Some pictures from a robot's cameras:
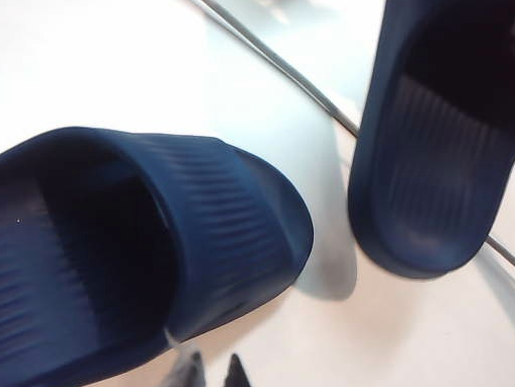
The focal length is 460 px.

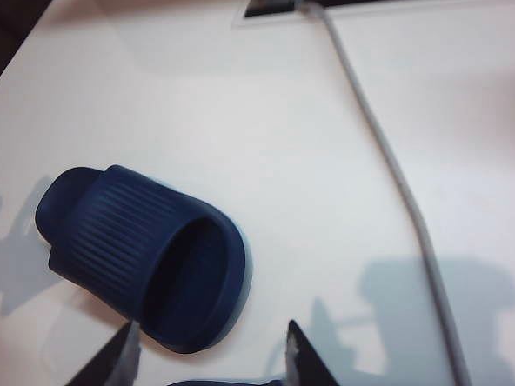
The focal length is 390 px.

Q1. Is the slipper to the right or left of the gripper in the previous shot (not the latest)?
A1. left

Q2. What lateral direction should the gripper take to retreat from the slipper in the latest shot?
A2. right

